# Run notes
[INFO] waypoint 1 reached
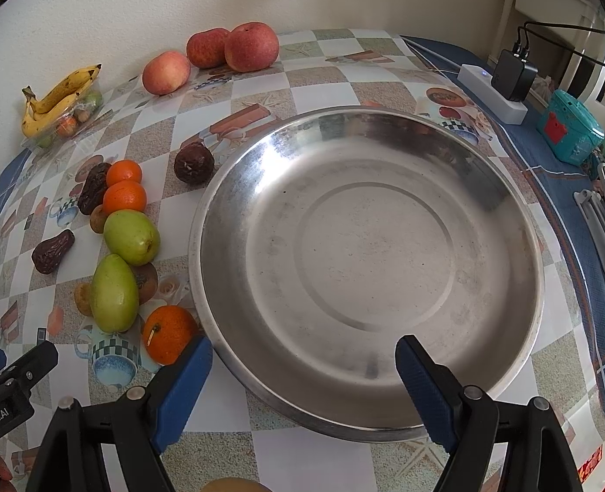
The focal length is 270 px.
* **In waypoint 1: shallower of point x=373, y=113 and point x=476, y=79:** point x=373, y=113
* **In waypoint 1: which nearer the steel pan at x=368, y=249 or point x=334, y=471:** point x=334, y=471
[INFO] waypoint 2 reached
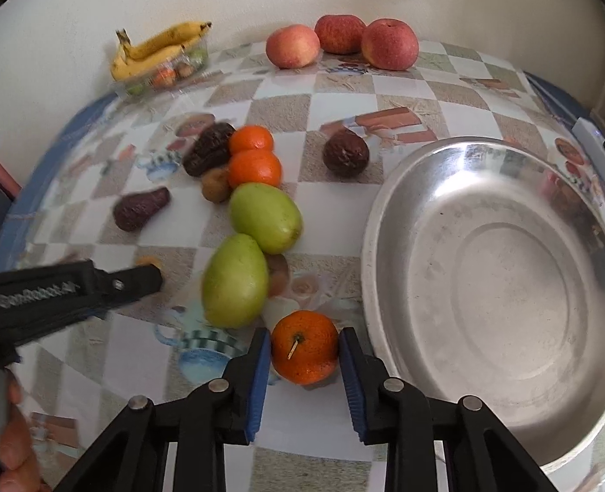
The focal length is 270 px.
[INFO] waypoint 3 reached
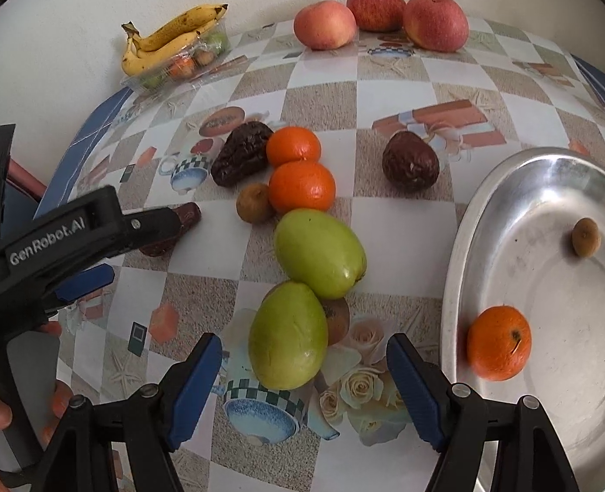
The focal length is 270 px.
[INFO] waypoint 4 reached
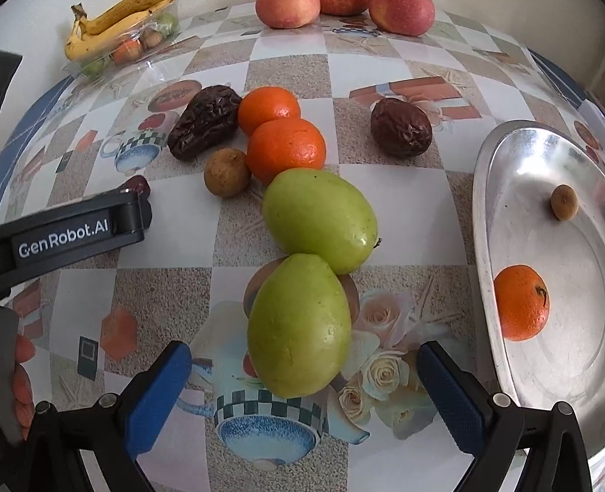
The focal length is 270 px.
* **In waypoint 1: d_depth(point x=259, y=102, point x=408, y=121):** 5.9 centimeters
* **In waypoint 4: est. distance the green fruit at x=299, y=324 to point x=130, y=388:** 6.1 centimeters
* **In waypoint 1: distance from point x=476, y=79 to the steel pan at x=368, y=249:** 33.6 centimeters
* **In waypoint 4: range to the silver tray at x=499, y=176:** 12.8 centimeters
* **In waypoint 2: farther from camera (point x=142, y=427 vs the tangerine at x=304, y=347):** the tangerine at x=304, y=347
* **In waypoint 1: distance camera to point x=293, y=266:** 17.7 centimeters
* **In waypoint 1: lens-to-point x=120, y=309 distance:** 14.2 centimeters
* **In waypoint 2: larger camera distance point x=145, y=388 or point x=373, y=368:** point x=145, y=388
